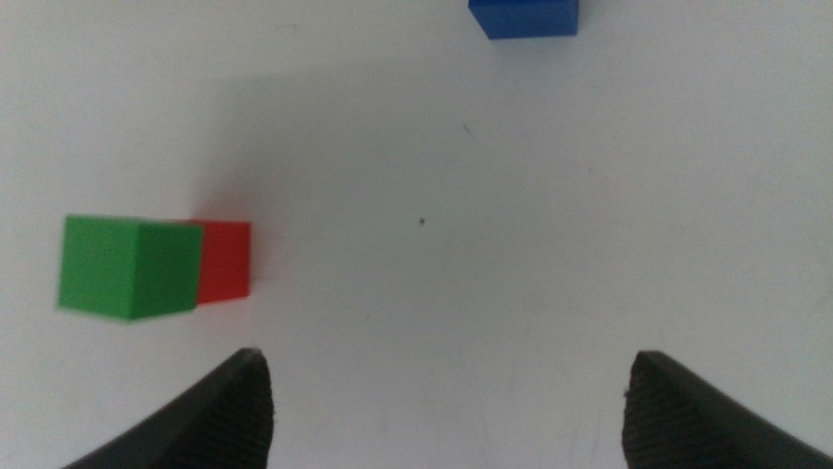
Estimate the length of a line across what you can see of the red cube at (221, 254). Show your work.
Physical span: about 5.0 cm
Opposite edges: (217, 220), (228, 299)
Span in pixels = sqrt((228 - 217)^2 + (299 - 220)^2) = 80 px
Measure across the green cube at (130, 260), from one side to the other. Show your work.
Physical span: about 4.7 cm
Opposite edges: (125, 318), (134, 219)
Span in pixels = sqrt((134 - 125)^2 + (318 - 219)^2) = 99 px
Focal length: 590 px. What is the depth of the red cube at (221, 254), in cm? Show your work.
Distance from the camera = focal length * physical span / span in pixels = 590 * 5.0 / 80 = 36.9 cm
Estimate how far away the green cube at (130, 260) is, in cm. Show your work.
Distance from the camera = focal length * physical span / span in pixels = 590 * 4.7 / 99 = 28.0 cm
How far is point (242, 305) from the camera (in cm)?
38.7
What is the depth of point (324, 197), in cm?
36.9
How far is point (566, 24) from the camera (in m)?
0.302
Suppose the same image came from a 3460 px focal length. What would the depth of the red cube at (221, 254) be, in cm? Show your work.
Distance from the camera = focal length * physical span / span in pixels = 3460 * 5.0 / 80 = 216.2 cm
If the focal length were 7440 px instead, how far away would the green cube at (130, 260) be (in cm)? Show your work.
Distance from the camera = focal length * physical span / span in pixels = 7440 * 4.7 / 99 = 353.2 cm
